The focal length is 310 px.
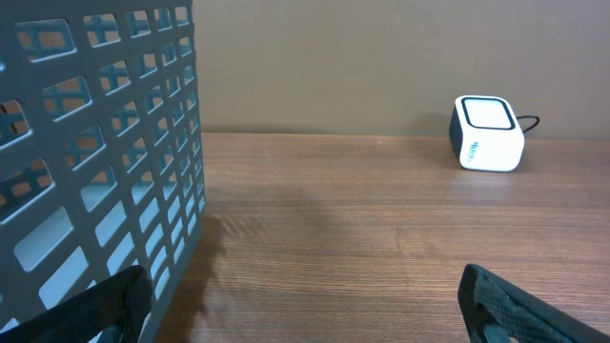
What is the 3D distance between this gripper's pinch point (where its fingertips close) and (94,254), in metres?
0.117

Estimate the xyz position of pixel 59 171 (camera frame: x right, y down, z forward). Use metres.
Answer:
(-0.101, 0.000, 0.125)

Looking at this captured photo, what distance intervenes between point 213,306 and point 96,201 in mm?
169

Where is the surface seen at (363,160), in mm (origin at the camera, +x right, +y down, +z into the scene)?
(99, -20, 529)

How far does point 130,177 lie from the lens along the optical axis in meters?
0.179

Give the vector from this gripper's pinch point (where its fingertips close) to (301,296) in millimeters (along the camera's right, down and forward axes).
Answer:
(-3, 85, 199)

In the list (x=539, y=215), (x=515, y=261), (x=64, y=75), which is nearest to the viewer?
(x=64, y=75)

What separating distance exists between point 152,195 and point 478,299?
0.199 meters

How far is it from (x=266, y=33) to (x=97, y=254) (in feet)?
1.635

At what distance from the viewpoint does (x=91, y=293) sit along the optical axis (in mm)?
73

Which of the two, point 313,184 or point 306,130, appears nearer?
point 313,184

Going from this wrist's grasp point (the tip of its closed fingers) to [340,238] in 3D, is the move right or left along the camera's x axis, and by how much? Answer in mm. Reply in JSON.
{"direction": "right", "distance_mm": 42}

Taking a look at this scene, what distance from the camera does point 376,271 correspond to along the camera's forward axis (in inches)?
12.66

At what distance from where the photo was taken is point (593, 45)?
53.0 centimetres

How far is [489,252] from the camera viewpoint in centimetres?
34.1

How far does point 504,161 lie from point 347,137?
0.269m

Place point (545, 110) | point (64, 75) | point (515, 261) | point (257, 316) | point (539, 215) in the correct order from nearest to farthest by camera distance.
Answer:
point (64, 75)
point (257, 316)
point (515, 261)
point (539, 215)
point (545, 110)

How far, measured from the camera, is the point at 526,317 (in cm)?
6.6

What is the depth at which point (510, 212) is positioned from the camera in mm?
400

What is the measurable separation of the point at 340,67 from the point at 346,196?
10.64 inches

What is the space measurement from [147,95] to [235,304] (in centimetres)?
19.8

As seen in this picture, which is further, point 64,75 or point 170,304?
point 170,304

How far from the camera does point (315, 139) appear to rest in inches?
23.83

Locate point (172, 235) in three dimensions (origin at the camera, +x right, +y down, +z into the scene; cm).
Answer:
(-11.2, 5.4, 25.9)

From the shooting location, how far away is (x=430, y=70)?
0.569 metres

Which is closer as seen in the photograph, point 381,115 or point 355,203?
point 355,203

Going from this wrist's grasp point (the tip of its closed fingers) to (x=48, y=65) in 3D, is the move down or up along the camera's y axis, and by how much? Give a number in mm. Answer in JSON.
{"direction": "up", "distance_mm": 74}
